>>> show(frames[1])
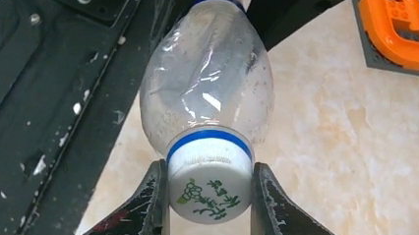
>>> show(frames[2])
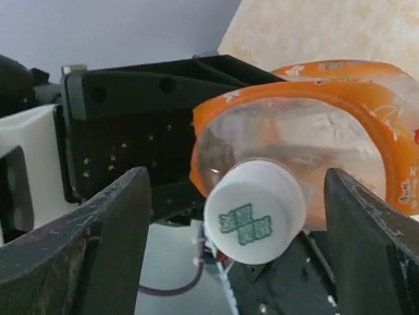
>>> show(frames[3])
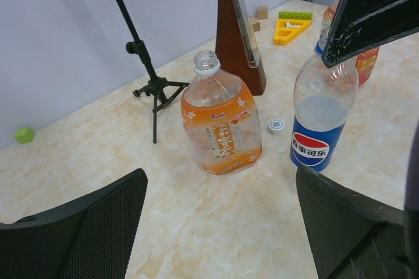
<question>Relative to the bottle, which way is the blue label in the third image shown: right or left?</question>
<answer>right</answer>
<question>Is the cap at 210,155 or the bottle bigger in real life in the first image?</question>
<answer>the bottle</answer>
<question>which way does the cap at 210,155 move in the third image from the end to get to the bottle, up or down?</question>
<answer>up</answer>
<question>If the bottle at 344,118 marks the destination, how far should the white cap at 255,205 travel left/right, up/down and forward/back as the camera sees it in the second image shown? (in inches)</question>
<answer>1.4 inches right, 1.0 inches up and 1.5 inches forward</answer>
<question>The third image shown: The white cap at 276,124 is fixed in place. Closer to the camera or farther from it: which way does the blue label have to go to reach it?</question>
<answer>farther</answer>
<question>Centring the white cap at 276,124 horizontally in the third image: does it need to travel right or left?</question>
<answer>left</answer>
